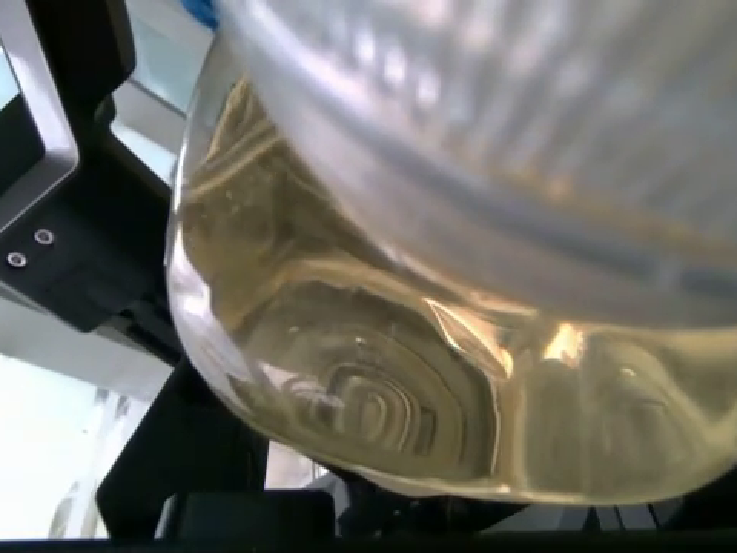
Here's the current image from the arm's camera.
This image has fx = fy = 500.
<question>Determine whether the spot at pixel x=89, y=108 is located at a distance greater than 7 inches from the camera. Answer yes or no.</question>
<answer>Yes.</answer>
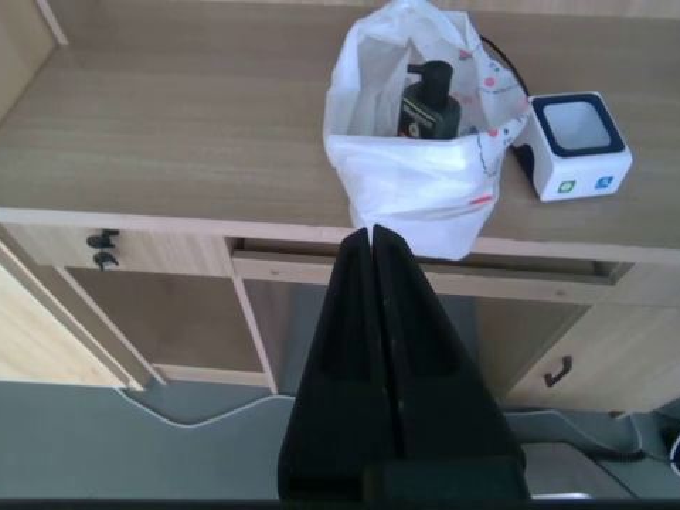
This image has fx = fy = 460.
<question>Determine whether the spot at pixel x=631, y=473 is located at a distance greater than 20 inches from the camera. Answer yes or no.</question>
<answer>Yes.</answer>
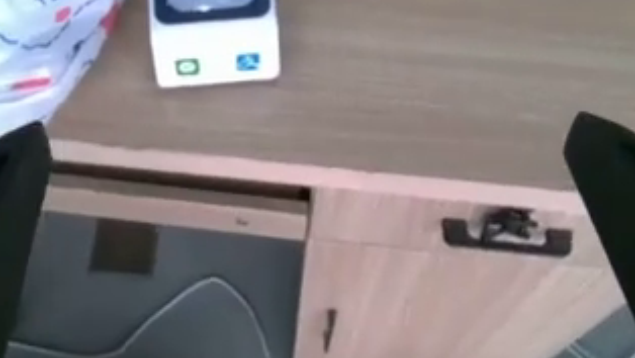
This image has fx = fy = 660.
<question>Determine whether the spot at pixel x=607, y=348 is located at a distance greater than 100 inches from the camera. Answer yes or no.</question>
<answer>No.</answer>
